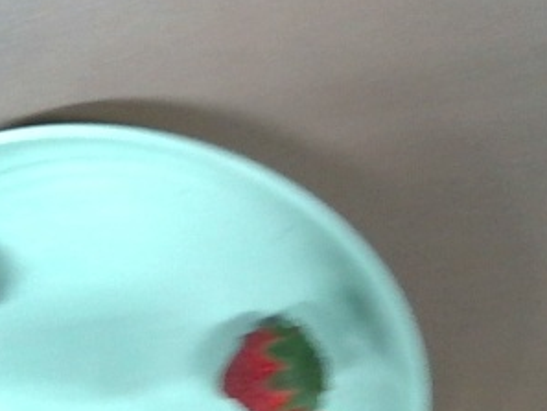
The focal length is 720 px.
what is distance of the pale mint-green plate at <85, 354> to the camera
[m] 0.235 m.
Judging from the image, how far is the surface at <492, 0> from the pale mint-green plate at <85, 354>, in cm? 16.7 cm.
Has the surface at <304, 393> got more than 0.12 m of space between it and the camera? Yes.
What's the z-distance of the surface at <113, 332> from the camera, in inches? 9.2 in.
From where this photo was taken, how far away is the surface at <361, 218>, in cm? 22.5 cm.
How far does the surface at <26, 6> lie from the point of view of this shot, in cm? 20.0 cm.
